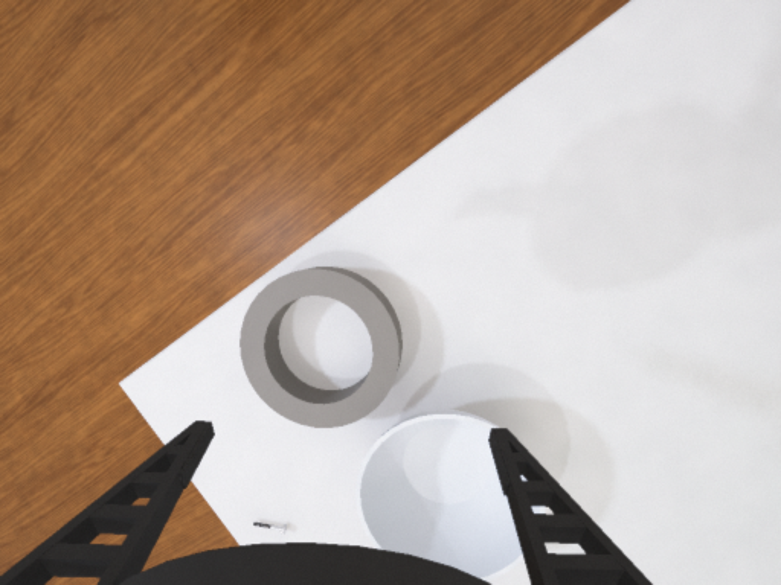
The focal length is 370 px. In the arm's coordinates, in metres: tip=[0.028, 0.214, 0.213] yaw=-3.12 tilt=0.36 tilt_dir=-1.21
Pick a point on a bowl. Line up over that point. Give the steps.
Bowl: at (440, 494)
Spot straight below the gripper: (394, 334)
Gap right in the image ≈ 0.036 m
Gap up in the image ≈ -0.126 m
Image right, in the arm's axes = (cos(yaw), sin(yaw)) = (cos(-3.12), sin(-3.12)) = (-1.000, -0.022)
Image up, in the arm's axes = (-sin(yaw), cos(yaw)) = (0.022, -1.000)
Move = gap right × image right + gap up × image up = 0.036 × (-1.000, -0.022) + (-0.126) × (0.022, -1.000) = (-0.039, 0.125) m
New position = tip + move = (0.028, 0.214) + (-0.039, 0.125) = (-0.011, 0.339) m
Length of the move = √((-0.039)² + 0.125²) = 0.131 m
Lined up already (within 0.02 m)? 0.131 ≥ 0.02, so no
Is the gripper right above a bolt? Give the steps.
Bolt: at (275, 527)
Spot straight below the gripper: (394, 334)
Gap right in the image ≈ -0.094 m
Gap up in the image ≈ -0.170 m
Image right, in the arm's axes = (cos(yaw), sin(yaw)) = (cos(-3.12), sin(-3.12)) = (-1.000, -0.022)
Image up, in the arm's axes = (-sin(yaw), cos(yaw)) = (0.022, -1.000)
Move = gap right × image right + gap up × image up = -0.094 × (-1.000, -0.022) + (-0.170) × (0.022, -1.000) = (0.090, 0.172) m
New position = tip + move = (0.028, 0.214) + (0.090, 0.172) = (0.118, 0.386) m
Length of the move = √(0.090² + 0.172²) = 0.194 m
Lined up (within 0.02 m)? 0.194 ≥ 0.02, so no
